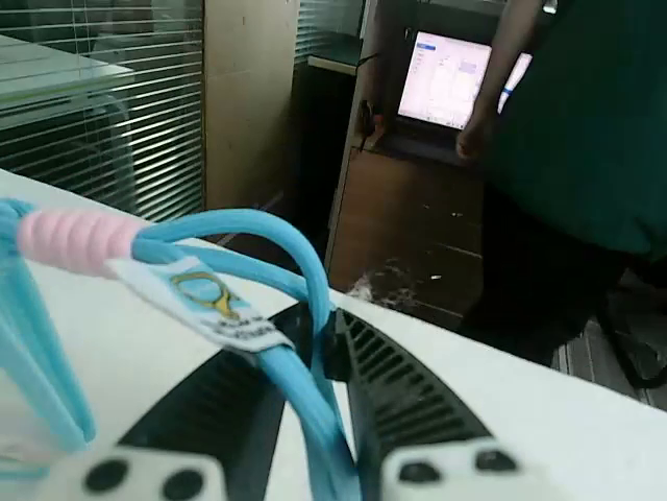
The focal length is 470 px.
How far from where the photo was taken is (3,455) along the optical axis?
0.247 metres

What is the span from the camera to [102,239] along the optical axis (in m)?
0.115

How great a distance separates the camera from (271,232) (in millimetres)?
127

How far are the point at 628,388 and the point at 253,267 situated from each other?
6.101 ft

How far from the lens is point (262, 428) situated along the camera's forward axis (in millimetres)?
97

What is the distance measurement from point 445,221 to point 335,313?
3.989 ft

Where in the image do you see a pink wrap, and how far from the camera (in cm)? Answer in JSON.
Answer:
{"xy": [73, 238], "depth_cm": 11.4}

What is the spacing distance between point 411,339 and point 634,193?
0.451 m

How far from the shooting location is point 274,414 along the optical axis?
0.107 metres

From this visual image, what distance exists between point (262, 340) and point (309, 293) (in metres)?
0.030

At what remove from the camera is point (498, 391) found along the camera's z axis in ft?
1.206

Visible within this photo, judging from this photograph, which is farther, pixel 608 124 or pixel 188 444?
pixel 608 124

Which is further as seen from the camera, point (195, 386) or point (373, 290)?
point (373, 290)

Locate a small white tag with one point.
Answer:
[199,301]

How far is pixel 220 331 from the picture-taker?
0.335ft

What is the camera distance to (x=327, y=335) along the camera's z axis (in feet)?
0.415

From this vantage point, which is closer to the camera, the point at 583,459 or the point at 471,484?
the point at 471,484

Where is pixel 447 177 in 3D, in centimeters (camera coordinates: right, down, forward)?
(27.7, -19.4, 124.8)

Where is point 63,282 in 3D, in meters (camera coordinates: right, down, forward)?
(-0.224, 0.025, 0.377)
